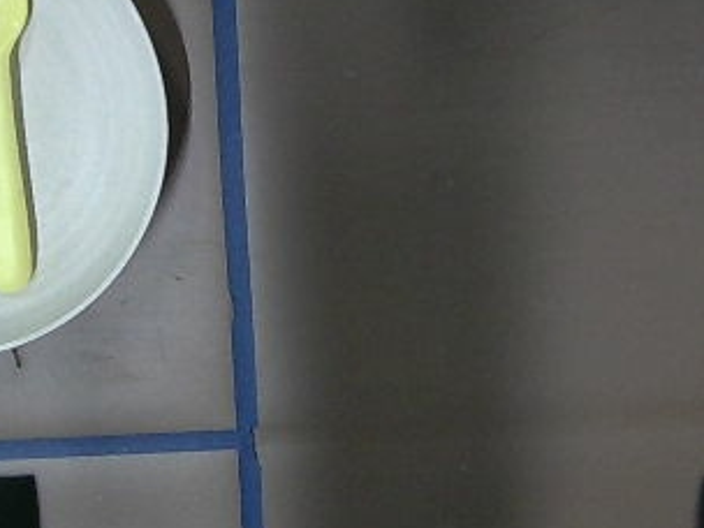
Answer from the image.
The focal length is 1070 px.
(1) how far away is the spot at pixel column 445, row 191 from the camera in this shot
(in mm)
Solution: 463
(2) how far away is the spot at pixel column 468, row 202 from the camera in this shot
(in mm)
Solution: 466
(3) how far away is the spot at pixel column 468, row 56 from the camera in this shot
(in mm)
Solution: 447
(4) how far away is the spot at pixel column 371, row 105 from the camera in this shot
(in mm)
Solution: 450
(5) how far away is the spot at pixel column 473, row 251 from the camera in this shot
(in mm)
Solution: 472
(6) how far away is the spot at pixel column 200, row 35 from the camera in this shot
(in mm)
Solution: 436
(7) What's the z-distance of the spot at pixel column 457, row 302 from the camera? (in mm)
Solution: 479
